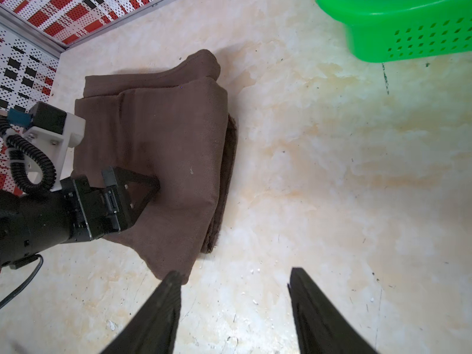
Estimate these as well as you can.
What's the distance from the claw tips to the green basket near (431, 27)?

My estimate: 23.3 centimeters.

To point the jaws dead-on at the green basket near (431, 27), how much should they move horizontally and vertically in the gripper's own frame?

Shift 15.7 centimeters right and 11.6 centimeters up.

